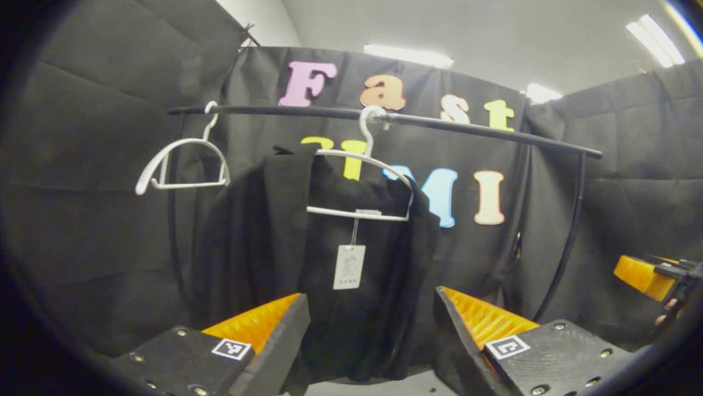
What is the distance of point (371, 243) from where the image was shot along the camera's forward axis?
0.437 metres

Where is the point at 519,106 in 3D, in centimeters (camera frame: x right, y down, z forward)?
(84.8, -50.3, 93.1)

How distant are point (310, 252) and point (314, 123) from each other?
97.6 cm

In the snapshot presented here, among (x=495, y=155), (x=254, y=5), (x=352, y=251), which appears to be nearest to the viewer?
(x=352, y=251)

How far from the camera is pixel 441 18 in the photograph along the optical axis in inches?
79.52

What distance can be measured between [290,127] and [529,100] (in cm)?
127.3

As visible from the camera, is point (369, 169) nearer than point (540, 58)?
Yes

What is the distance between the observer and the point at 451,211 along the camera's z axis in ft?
3.247

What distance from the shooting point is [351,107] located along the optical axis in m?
1.235

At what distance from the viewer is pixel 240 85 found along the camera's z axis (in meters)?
1.173

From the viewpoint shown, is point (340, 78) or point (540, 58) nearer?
point (340, 78)

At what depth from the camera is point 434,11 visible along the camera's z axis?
1.941m

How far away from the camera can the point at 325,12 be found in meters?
2.450

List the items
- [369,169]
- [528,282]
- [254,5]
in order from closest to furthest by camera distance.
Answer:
[528,282] → [369,169] → [254,5]

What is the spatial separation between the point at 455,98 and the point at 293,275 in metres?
1.218

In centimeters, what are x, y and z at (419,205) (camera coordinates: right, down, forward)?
(12.8, 1.8, 44.7)

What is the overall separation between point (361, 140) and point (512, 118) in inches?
31.03

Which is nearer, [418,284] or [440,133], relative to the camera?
[418,284]

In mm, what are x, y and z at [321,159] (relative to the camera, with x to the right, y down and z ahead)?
(-44, -61, 342)

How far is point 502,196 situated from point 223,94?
5.134ft

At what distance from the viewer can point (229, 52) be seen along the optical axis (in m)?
1.092

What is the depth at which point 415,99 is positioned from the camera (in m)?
1.164

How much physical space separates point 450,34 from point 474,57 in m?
0.539
